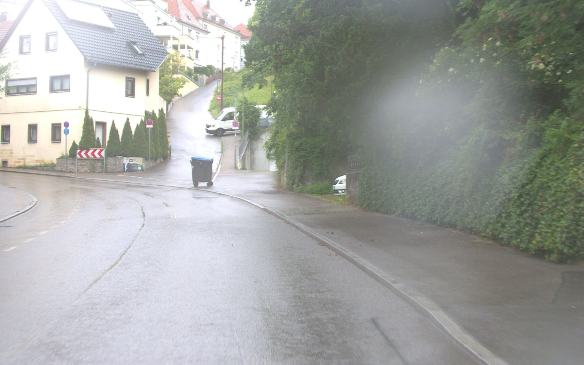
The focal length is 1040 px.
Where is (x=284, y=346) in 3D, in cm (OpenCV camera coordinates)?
(-4, 140, 878)

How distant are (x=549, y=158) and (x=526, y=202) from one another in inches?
33.1

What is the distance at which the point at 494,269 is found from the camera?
1399cm

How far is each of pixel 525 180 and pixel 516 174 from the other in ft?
3.66

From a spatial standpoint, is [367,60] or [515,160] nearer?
[515,160]

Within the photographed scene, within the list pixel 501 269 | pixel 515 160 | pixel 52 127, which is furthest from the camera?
pixel 52 127

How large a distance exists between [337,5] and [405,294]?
1642 centimetres

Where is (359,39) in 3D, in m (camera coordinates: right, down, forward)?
(1.72, -3.40, 25.67)

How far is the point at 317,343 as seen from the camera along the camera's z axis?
9020mm

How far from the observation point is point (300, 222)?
24876mm

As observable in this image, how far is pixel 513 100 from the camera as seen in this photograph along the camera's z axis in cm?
1839

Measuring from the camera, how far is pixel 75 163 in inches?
2616

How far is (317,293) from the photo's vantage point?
12391 millimetres

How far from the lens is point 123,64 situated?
69.2 m

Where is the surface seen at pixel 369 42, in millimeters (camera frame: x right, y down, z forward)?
(1908, -3271, 25179)

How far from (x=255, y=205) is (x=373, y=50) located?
11.0 m

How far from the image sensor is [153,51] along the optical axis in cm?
7233

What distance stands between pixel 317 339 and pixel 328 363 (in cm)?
105

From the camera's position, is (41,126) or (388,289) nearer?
(388,289)

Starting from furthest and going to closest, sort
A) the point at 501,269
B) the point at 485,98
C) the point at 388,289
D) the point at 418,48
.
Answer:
the point at 418,48 > the point at 485,98 > the point at 501,269 > the point at 388,289

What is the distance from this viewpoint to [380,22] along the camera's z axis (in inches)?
975

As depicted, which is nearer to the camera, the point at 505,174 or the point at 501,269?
the point at 501,269

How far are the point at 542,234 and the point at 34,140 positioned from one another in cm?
5868
